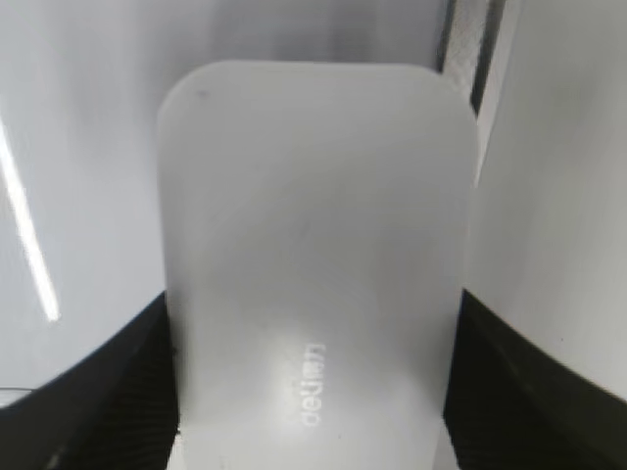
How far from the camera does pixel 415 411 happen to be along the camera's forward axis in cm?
11.0

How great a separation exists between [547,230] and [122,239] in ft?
0.492

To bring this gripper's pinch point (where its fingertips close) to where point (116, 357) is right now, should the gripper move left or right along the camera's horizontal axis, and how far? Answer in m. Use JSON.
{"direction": "left", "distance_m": 0.034}

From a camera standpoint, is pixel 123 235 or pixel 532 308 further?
pixel 532 308

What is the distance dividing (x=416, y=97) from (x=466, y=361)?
0.053m

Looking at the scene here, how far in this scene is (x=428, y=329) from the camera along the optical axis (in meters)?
0.103

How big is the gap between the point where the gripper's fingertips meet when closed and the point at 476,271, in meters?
0.088

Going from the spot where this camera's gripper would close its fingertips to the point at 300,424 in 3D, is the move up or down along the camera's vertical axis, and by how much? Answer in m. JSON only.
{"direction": "down", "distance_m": 0.021}

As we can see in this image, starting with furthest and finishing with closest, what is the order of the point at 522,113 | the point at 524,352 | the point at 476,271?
the point at 476,271 > the point at 522,113 > the point at 524,352

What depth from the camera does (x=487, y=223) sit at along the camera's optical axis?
0.173 m

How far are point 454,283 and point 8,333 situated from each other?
0.170m

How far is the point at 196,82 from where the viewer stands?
0.092 meters

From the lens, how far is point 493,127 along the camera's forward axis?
0.514ft

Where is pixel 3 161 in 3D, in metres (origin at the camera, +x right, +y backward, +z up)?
(-0.098, -0.152, 0.018)

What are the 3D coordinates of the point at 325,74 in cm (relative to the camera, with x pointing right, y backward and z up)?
(0.2, -9.1, 2.7)

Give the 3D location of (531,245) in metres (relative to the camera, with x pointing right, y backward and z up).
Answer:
(0.079, -0.178, -0.010)

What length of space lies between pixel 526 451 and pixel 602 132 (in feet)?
0.406

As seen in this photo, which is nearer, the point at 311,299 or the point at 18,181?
the point at 311,299

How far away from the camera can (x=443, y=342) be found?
103 mm

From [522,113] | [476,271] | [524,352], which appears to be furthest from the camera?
[476,271]

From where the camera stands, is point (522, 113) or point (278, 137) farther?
point (522, 113)

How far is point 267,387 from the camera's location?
0.344 feet

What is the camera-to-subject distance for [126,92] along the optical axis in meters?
0.143

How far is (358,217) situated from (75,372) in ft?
0.186

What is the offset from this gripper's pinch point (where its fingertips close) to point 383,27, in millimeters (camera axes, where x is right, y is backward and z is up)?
(20, -12, 78)

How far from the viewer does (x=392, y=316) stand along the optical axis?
101 mm

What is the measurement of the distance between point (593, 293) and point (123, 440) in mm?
178
